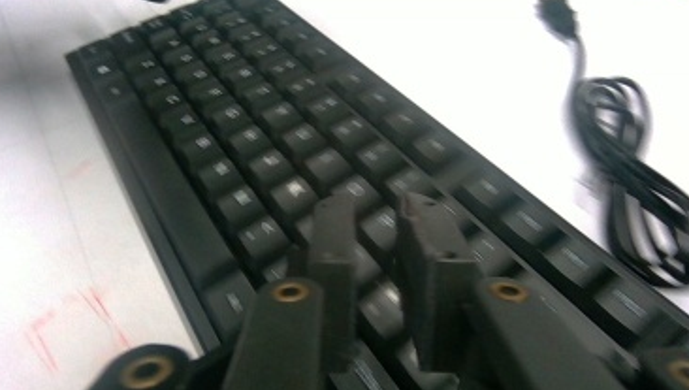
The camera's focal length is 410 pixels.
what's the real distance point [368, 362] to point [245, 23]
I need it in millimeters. ~201 mm
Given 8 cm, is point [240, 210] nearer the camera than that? nope
